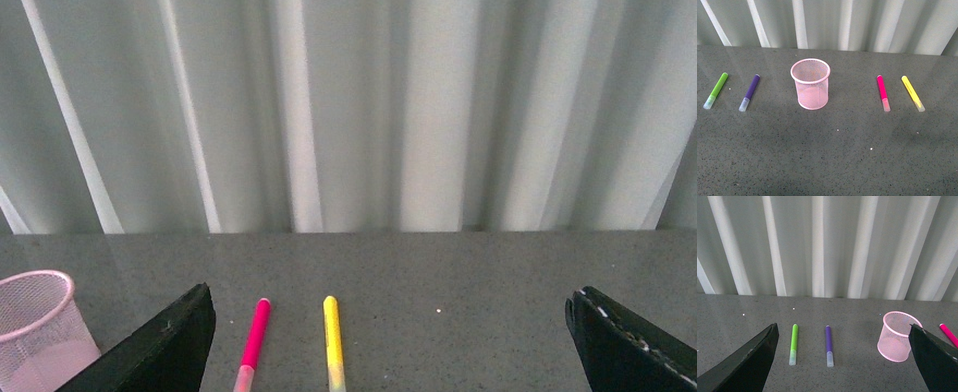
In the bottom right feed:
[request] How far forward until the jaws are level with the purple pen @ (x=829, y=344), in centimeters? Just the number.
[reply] 24.0
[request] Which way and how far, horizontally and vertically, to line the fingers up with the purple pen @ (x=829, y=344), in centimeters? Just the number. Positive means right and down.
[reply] [-0.4, +26.2]
